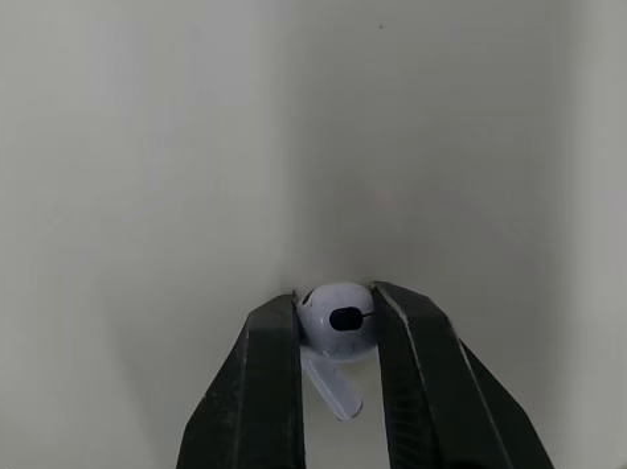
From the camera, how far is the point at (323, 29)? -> 84 mm or so.
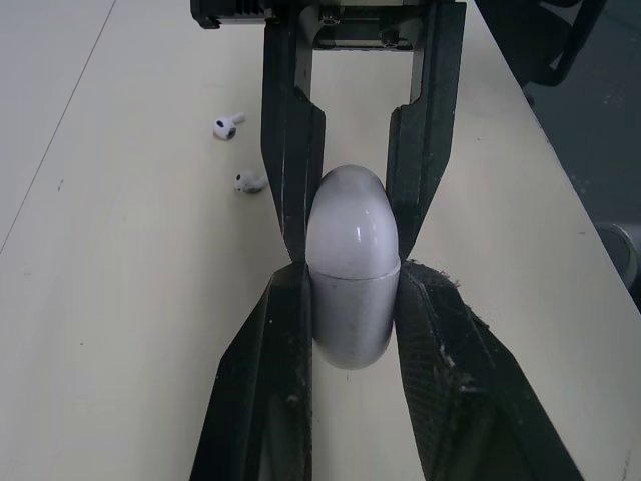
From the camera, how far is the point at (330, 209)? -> 86 mm or so.
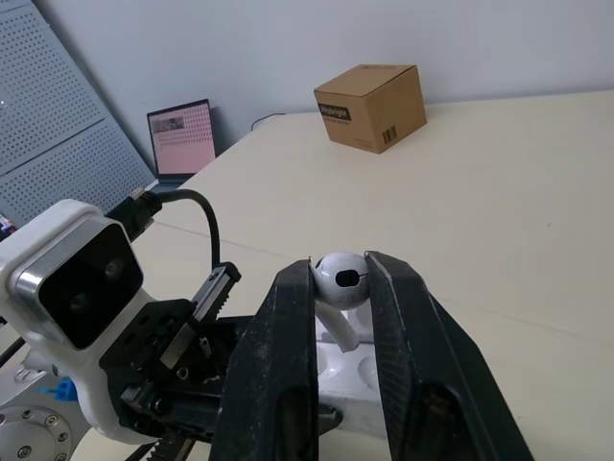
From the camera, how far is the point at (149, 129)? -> 1261 mm or so.
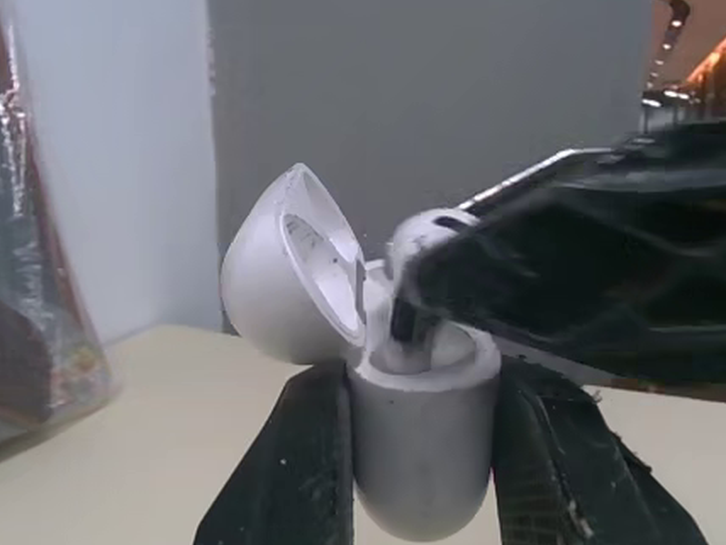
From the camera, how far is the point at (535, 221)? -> 65 mm or so.
